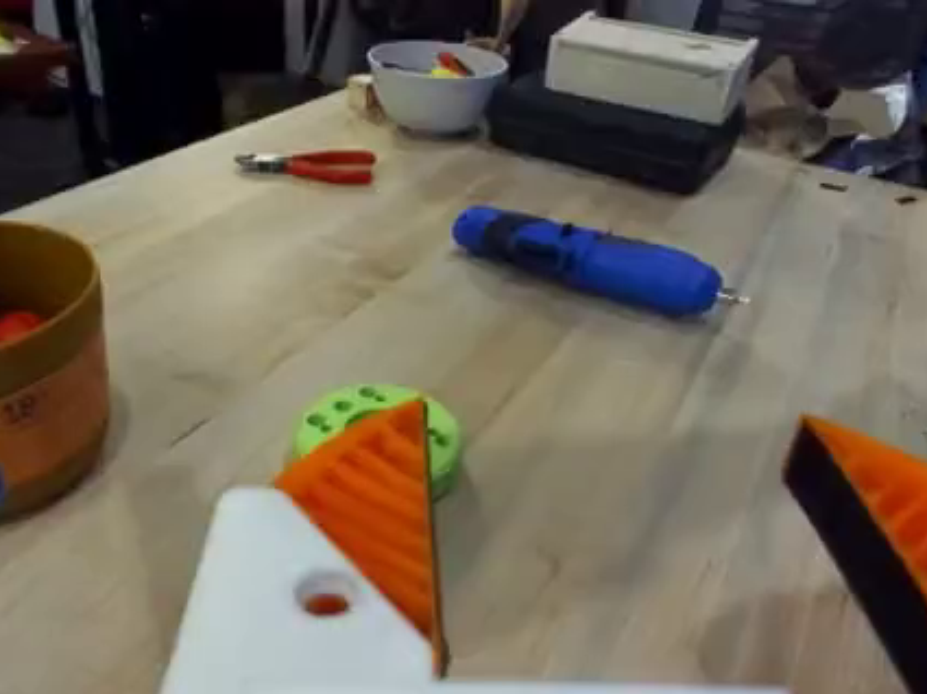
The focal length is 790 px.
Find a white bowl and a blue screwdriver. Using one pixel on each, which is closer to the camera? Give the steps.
White bowl: at (435, 105), depth ≈ 82.6 cm
Blue screwdriver: at (642, 273), depth ≈ 56.5 cm
Compare the depths: 56.5 < 82.6
Closer to the camera: blue screwdriver
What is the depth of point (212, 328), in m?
0.531
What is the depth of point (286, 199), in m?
0.709
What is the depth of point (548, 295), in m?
0.596
